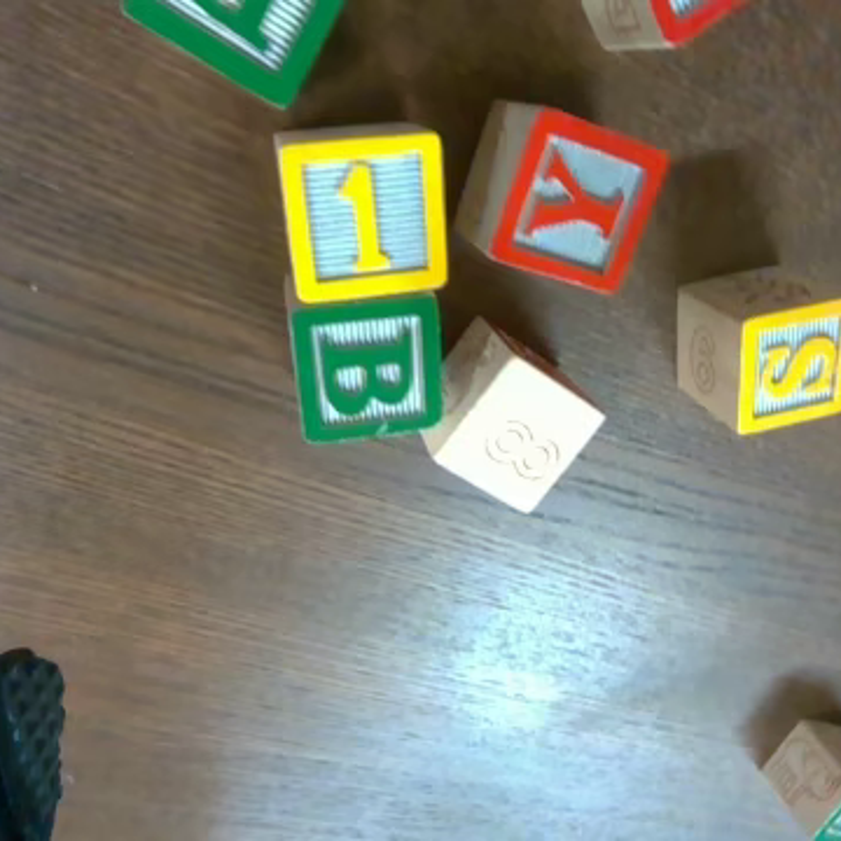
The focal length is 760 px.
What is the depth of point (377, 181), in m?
0.143
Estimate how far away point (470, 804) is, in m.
0.267
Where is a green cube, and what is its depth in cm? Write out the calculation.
Location: (367, 342)
Edges: (298, 376), (440, 361)
Apparent span = sqrt((440 - 298)^2 + (376 - 361)^2) = 143 px
Real span ≈ 3.0 cm
Distance = focal length * real span / apparent span = 760 * 3.0 / 143 = 15.9 cm
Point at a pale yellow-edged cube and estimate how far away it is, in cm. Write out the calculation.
Location: (517, 428)
Edges: (463, 478), (544, 361)
Apparent span = sqrt((544 - 463)^2 + (478 - 361)^2) = 142 px
Real span ≈ 3.2 cm
Distance = focal length * real span / apparent span = 760 * 3.2 / 142 = 17.1 cm
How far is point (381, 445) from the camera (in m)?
0.200
